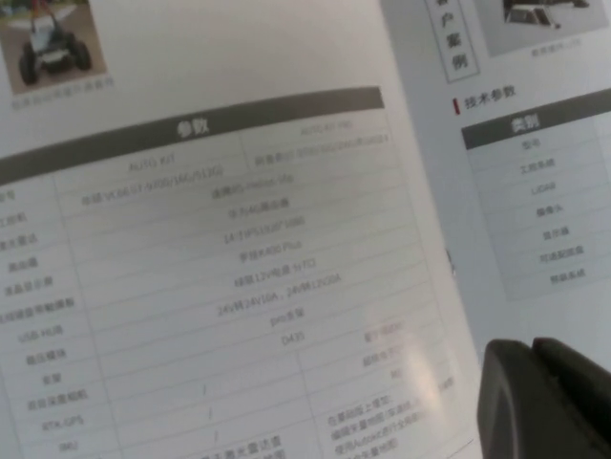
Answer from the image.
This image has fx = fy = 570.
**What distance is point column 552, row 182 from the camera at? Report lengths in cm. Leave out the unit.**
23.0

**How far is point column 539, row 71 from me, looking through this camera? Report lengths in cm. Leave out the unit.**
23.2

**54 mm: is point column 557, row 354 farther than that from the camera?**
Yes.

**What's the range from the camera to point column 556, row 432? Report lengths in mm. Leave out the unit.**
78

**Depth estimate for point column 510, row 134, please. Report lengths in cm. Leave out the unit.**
23.0

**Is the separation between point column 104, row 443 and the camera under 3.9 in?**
No.

